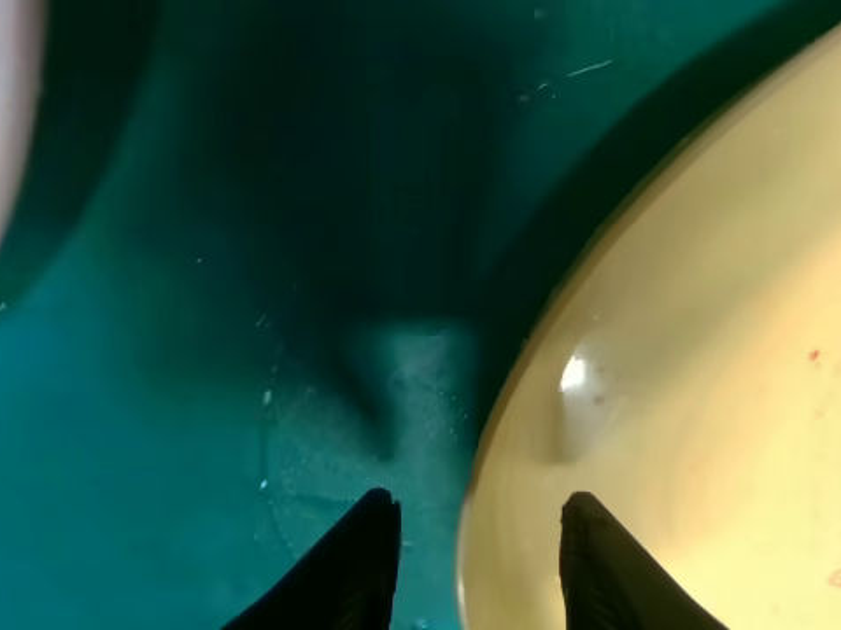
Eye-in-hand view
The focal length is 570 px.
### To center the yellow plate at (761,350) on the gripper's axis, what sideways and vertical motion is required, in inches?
2.0 inches right; 0.9 inches up

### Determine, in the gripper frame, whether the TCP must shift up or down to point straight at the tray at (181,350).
up

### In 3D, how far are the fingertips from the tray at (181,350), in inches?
2.2 inches

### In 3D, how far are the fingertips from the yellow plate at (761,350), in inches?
2.3 inches

